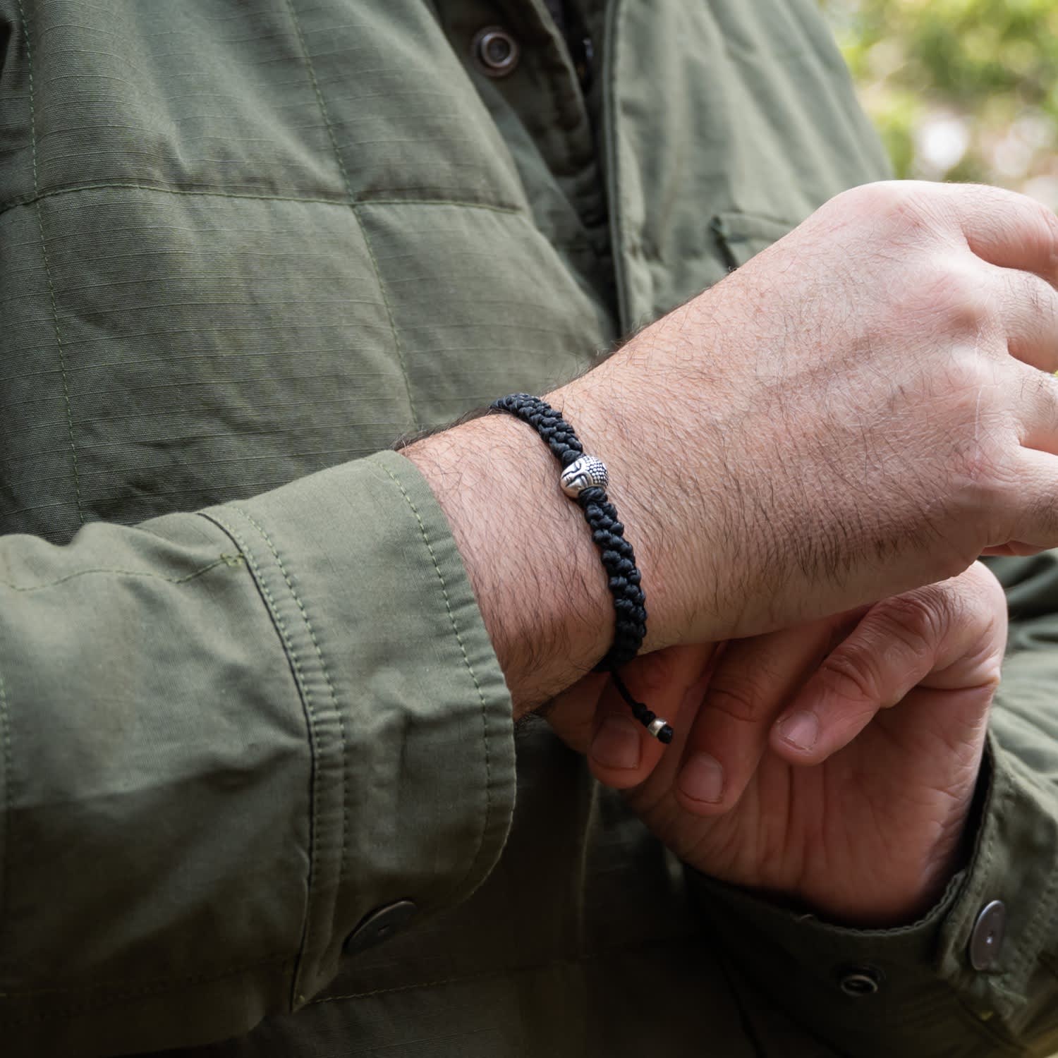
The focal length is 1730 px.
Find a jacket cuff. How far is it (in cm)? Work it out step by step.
Pixel: (380, 697)
Endpoints: (350, 465), (410, 926)
Apparent size = √((410 - 350)² + (926 - 465)²) = 465 px
Physical size ≈ 10.4 cm
Distance = focal length × physical size / apparent size = 1730 × 10.4 / 465 = 38.7 cm
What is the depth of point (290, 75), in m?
0.500
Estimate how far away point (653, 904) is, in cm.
52.0
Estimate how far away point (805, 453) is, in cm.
43.9
